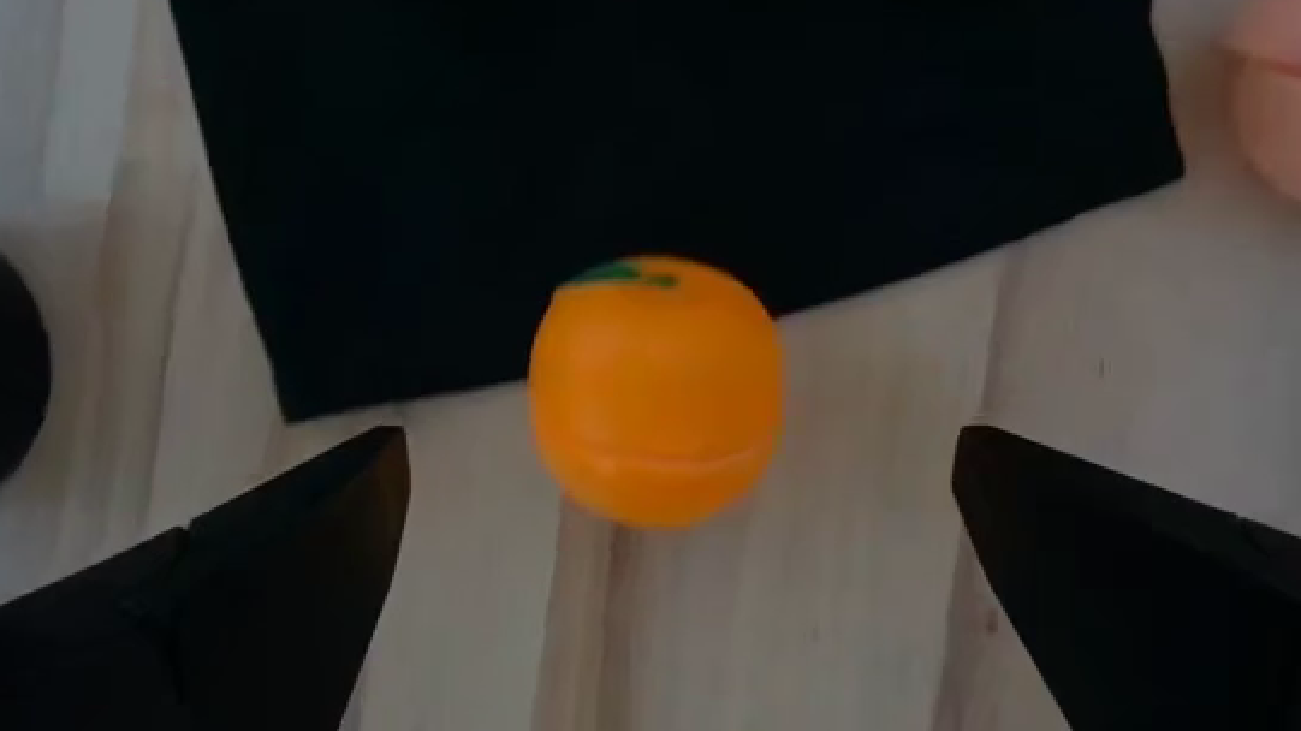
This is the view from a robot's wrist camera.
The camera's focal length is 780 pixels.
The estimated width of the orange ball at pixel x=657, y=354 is 4.9 cm.
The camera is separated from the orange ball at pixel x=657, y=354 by 14.3 cm.
